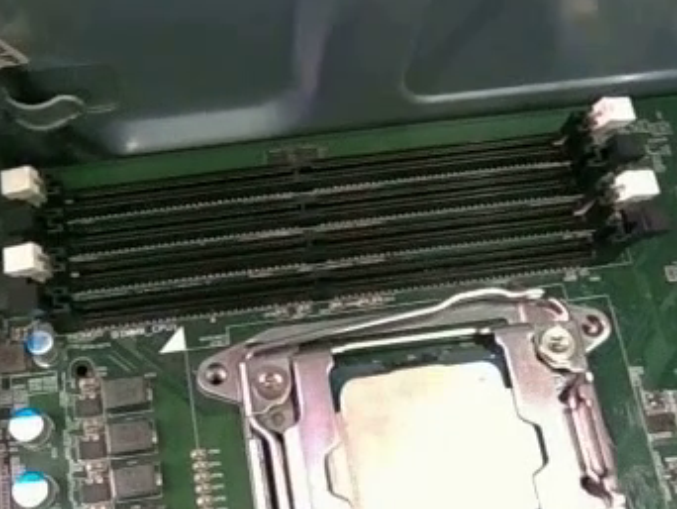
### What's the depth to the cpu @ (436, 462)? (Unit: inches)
I'd estimate 7.0 inches.

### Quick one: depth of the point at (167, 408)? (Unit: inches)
Roughly 7.2 inches from the viewpoint.

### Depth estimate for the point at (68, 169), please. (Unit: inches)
Close to 8.0 inches.

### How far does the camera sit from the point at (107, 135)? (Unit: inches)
I'd estimate 8.0 inches.

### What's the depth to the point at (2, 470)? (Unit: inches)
I'd estimate 6.7 inches.

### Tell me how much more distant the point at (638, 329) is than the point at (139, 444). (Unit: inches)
About 1.4 inches.

